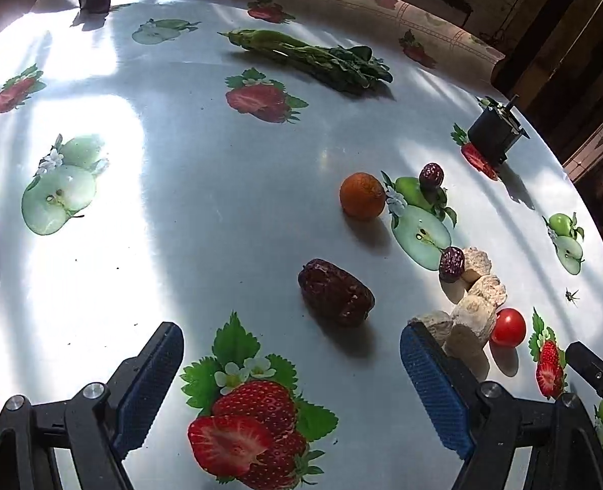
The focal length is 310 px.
Input: Report the depth value at the spot at pixel column 430, row 451. Measure in mm.
Output: about 146 mm
Input: Less than 52 mm between the lens and the spot at pixel column 128, row 399?
Output: no
Input: Please tell me whether the large date at column 336, row 292 or the table at column 203, row 203 is farther from the camera.
Output: the table
